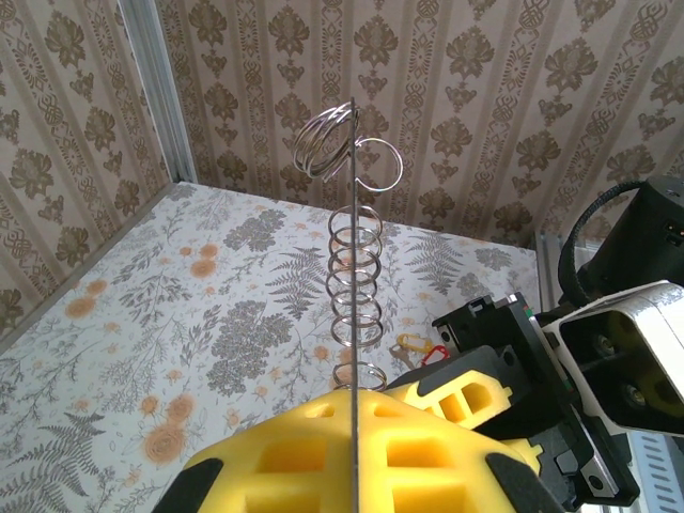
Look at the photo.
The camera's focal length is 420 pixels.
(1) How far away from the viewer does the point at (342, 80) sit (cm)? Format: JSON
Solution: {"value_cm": 68.7}
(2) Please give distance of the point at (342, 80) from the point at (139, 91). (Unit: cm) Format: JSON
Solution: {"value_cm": 37.5}
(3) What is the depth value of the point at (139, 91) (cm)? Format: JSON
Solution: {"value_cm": 75.1}
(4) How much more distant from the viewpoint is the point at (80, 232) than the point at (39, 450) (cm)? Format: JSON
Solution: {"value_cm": 22.4}
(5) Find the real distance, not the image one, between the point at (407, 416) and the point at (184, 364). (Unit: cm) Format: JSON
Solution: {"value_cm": 53.3}
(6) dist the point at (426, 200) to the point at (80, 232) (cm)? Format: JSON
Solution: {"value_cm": 60.9}
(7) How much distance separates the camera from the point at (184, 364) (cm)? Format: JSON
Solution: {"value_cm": 54.7}
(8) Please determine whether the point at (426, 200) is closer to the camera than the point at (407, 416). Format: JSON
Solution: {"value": false}
